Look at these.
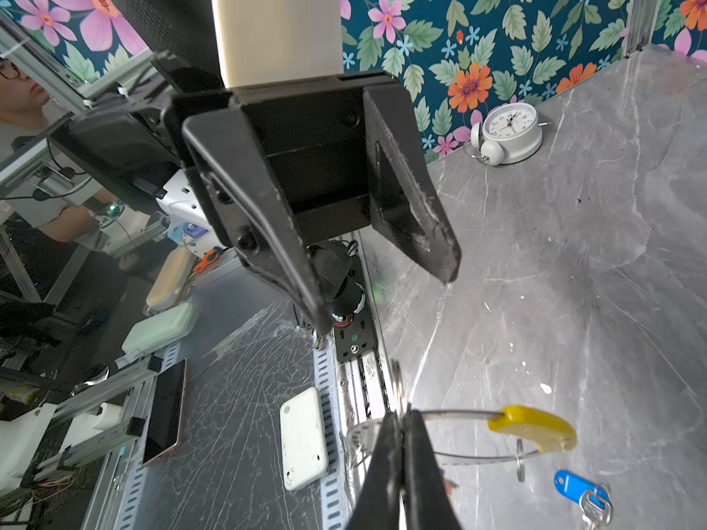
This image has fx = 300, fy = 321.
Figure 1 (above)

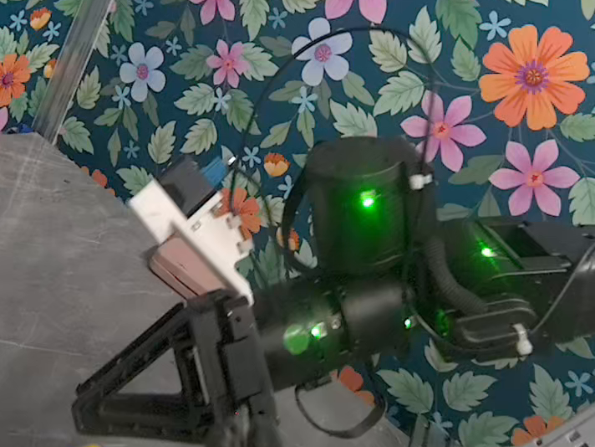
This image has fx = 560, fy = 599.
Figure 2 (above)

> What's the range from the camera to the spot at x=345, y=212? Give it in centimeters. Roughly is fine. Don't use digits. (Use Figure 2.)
thirty-two centimetres
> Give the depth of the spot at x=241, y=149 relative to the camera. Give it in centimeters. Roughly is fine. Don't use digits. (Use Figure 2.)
eighty-five centimetres
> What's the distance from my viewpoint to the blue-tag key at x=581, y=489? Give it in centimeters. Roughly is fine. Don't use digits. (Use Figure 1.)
twenty-eight centimetres
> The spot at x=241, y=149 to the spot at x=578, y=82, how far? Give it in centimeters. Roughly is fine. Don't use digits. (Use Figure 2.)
forty-six centimetres
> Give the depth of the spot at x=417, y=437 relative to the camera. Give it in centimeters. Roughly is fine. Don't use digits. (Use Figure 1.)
eight centimetres
